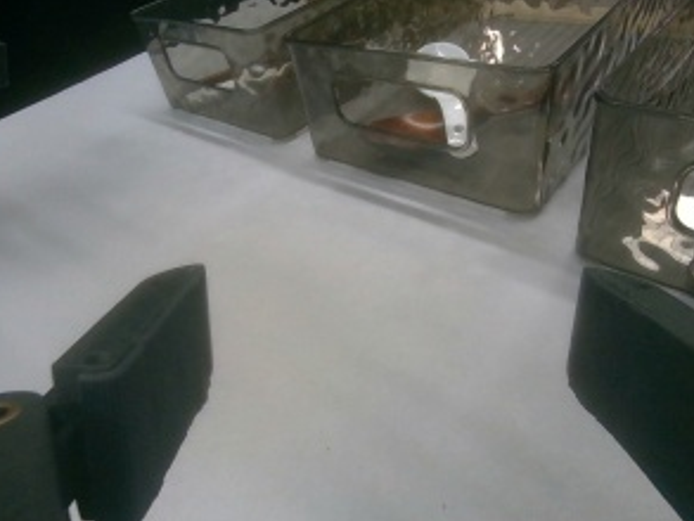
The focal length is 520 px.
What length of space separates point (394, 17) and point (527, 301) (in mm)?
253

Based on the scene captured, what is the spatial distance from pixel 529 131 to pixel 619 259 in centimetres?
6.7

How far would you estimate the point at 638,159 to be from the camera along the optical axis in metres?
0.186

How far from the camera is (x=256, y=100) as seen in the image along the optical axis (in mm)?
346

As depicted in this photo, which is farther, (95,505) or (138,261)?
(138,261)

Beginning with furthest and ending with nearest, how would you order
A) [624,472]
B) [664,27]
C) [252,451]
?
[664,27], [252,451], [624,472]

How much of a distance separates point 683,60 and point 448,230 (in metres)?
0.150

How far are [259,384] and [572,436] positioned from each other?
0.118 m

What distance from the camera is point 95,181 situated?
361 mm

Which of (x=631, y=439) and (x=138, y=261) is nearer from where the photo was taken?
(x=631, y=439)

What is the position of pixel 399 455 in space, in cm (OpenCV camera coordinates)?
(1.8, 6.8, 17.8)

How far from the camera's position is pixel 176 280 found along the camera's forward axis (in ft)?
0.289

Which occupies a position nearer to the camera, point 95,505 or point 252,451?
point 95,505

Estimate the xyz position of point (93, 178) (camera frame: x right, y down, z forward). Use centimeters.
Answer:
(-18.0, -5.8, 36.3)

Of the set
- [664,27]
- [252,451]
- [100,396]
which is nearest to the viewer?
[100,396]

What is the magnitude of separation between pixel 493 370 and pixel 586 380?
112mm

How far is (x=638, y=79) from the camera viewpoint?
0.213 m

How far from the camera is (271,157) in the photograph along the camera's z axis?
13.59 inches

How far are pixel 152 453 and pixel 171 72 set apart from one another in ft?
1.263

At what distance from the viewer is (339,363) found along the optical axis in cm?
21.0

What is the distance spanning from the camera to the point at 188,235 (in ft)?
0.964

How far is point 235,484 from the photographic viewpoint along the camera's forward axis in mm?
180

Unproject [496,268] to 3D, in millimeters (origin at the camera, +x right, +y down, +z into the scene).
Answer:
(68, 4, 236)
